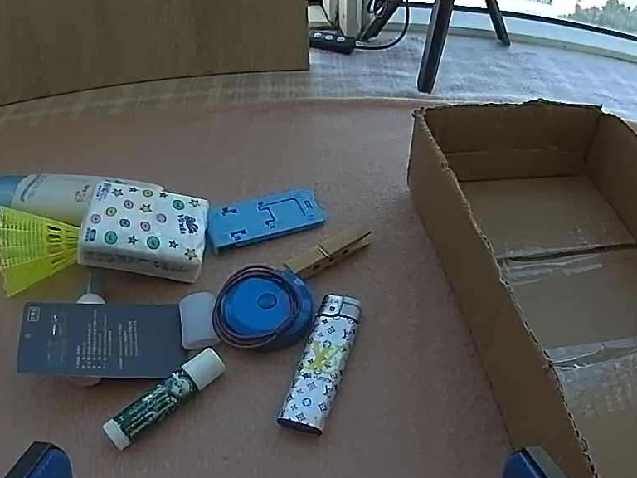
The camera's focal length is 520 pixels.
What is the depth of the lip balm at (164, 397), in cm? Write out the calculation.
Actual size ~ 7.2 cm
Endpoints: (108, 440), (220, 356)
Size in pixels = sqrt((220 - 108)**2 + (440 - 356)**2) = 140 px
Distance from the camera = focal length * actual size / size in pixels = 520 * 7.2 / 140 = 26.7 cm
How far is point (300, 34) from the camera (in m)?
0.45
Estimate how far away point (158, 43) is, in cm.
45.7
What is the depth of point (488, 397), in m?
0.25
